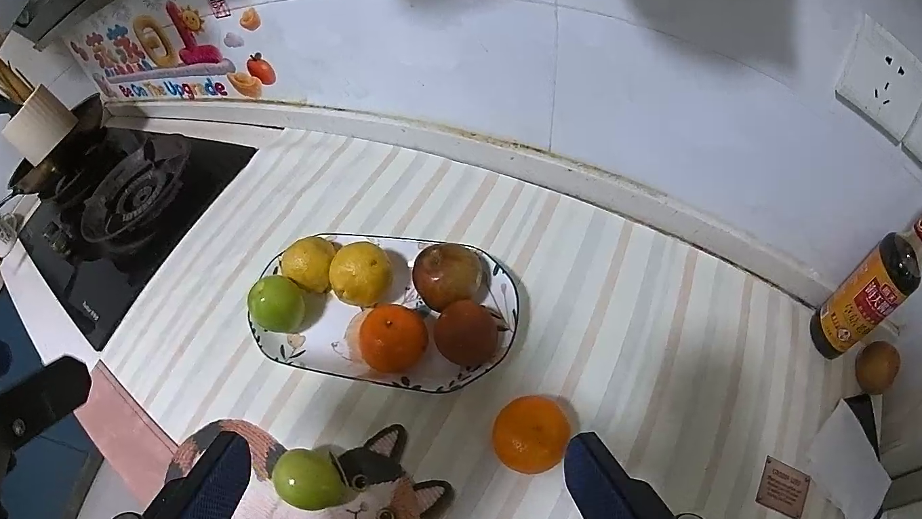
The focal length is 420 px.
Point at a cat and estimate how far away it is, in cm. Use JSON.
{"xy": [384, 510], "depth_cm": 33.9}
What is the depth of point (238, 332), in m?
0.453
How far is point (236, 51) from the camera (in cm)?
52.0
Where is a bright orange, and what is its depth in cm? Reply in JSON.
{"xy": [531, 430], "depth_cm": 30.5}
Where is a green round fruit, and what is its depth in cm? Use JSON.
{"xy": [274, 298], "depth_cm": 38.8}
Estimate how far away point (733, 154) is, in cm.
28.8
